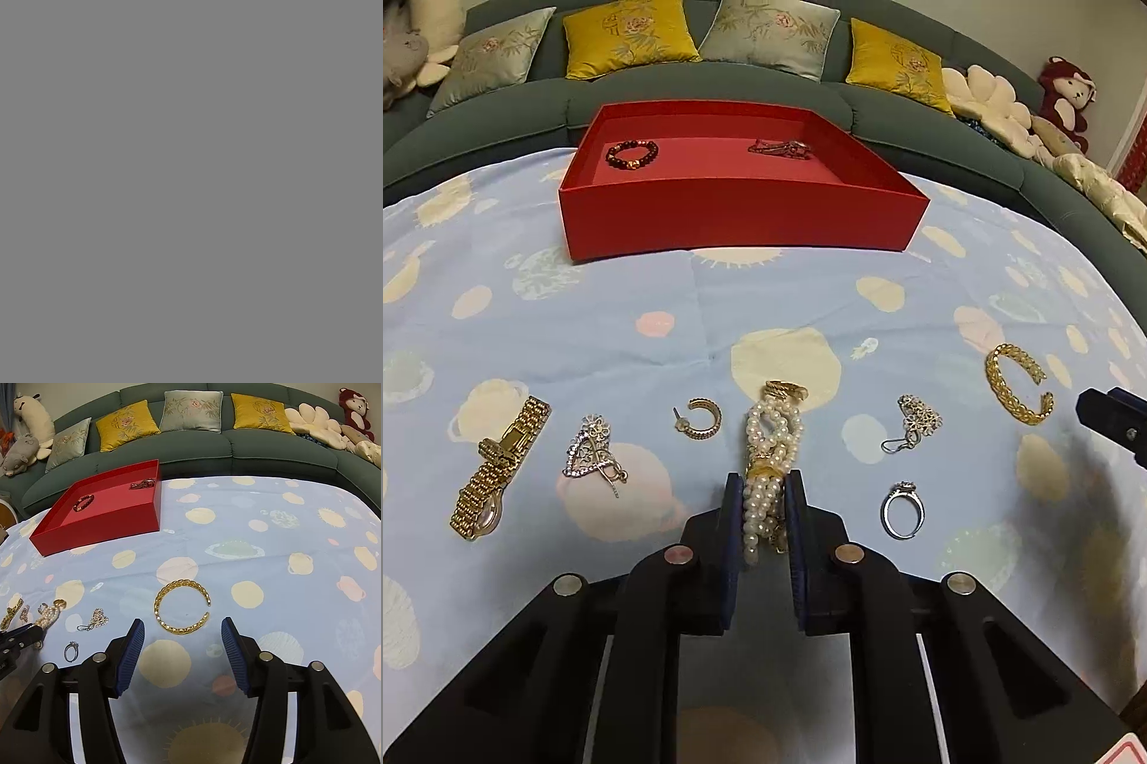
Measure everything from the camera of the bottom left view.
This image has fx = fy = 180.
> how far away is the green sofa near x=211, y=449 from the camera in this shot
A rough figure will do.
0.74 metres.
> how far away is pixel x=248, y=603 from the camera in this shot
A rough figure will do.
0.18 metres.
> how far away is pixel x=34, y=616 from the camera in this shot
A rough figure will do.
0.19 metres.
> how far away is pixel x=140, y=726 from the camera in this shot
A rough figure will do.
0.11 metres.
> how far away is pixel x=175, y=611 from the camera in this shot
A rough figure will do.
0.18 metres.
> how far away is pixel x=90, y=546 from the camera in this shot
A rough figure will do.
0.26 metres.
